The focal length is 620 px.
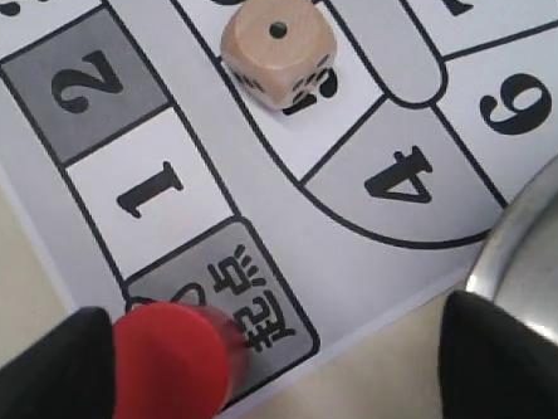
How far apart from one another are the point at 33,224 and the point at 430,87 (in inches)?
5.78

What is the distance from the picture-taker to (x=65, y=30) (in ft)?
0.74

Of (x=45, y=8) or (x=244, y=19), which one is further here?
(x=45, y=8)

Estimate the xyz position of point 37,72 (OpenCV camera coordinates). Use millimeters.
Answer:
(-89, -50, 224)

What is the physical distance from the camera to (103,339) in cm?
11.2

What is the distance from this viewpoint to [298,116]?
21.9cm

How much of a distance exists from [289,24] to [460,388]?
123 millimetres

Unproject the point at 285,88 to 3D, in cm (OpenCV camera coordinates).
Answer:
(0.2, -3.8, 19.5)

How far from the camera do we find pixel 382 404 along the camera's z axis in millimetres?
201

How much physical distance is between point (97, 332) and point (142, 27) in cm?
14.9

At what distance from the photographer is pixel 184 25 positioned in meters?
0.23

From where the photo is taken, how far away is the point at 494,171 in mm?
213

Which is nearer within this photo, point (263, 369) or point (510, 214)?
point (510, 214)

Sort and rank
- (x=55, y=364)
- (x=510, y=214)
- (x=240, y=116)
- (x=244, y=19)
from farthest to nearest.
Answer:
(x=240, y=116) → (x=244, y=19) → (x=510, y=214) → (x=55, y=364)

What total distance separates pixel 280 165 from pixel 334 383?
75mm

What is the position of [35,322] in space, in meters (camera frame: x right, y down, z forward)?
(-0.083, 0.038, 0.209)

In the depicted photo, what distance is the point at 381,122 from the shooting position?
21.7 cm

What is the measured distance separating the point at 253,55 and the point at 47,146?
0.276 ft

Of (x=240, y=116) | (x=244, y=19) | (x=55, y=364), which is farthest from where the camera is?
(x=240, y=116)

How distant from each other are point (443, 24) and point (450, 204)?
0.212 feet

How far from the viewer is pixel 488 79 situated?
218mm

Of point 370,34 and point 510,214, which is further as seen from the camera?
point 370,34

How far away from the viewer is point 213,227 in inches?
8.38
